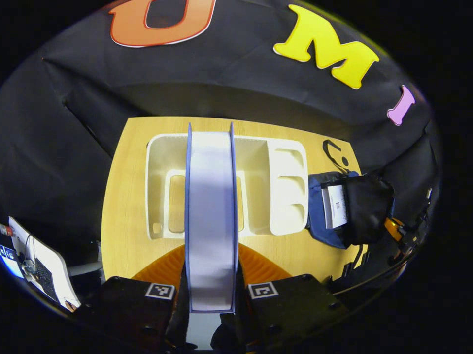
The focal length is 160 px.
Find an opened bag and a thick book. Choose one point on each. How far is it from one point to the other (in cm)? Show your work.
Opened bag: pixel (318, 217), depth ≈ 43.4 cm
Thick book: pixel (211, 217), depth ≈ 11.3 cm
Difference in the image plane ≈ 37.5 cm
Depth difference = 43.4 − 11.3 = 32.1 cm
Straight-line distance = √(difference in the image plane² + depth difference²) = √(37.5² + 32.1²) = 49.4 cm
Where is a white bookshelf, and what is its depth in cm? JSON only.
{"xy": [283, 191], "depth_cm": 30.3}
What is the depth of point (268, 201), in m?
0.305
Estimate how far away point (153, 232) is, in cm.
28.9
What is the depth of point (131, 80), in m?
0.307
